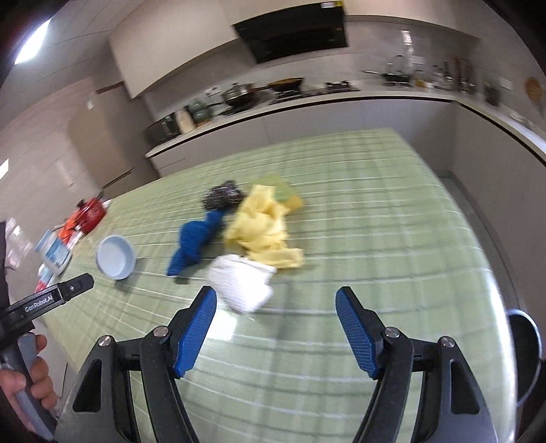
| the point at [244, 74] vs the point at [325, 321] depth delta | 138.6 cm. |
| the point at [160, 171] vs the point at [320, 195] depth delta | 163.7 cm. |
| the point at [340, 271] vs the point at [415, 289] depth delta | 4.5 cm. |
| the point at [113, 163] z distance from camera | 166.7 cm. |
